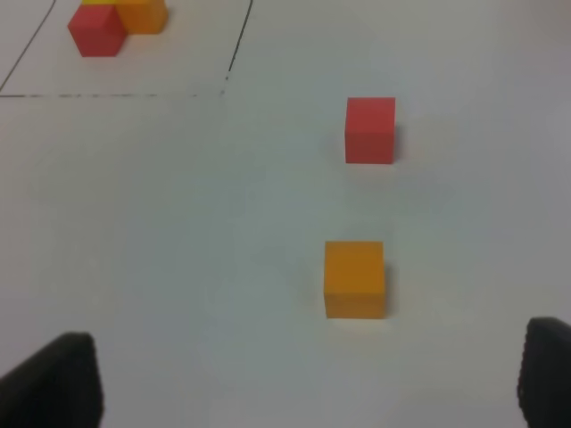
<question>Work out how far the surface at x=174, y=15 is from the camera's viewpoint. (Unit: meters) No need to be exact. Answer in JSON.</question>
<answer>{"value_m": 0.63}</answer>
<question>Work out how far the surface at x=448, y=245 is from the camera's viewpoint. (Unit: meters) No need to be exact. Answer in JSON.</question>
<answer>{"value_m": 0.42}</answer>
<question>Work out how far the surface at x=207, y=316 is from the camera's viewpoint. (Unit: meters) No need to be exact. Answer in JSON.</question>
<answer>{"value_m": 0.39}</answer>
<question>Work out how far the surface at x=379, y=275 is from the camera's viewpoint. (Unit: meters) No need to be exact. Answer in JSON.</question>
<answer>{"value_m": 0.36}</answer>
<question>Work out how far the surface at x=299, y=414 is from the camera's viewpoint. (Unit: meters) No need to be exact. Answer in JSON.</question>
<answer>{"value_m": 0.35}</answer>
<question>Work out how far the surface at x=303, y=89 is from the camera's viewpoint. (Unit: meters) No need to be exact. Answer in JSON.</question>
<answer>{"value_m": 0.54}</answer>
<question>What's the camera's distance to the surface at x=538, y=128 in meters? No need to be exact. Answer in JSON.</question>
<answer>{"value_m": 0.48}</answer>
